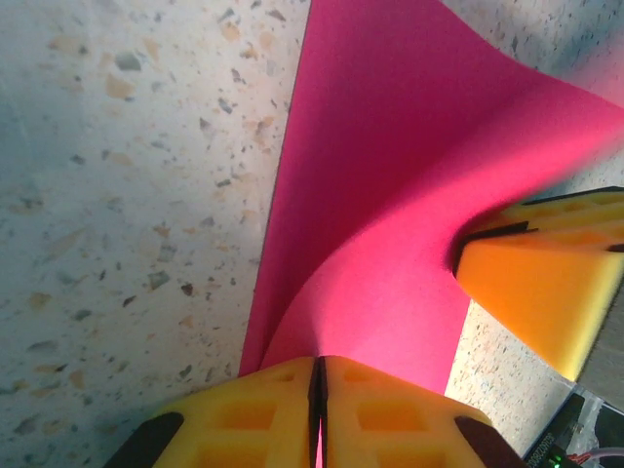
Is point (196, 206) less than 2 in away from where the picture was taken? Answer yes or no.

no

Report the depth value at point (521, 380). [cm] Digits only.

23.0

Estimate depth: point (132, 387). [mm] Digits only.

63

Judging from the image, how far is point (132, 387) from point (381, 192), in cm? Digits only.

6.5

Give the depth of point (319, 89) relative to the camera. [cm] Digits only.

7.0

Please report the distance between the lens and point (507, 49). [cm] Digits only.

10.9

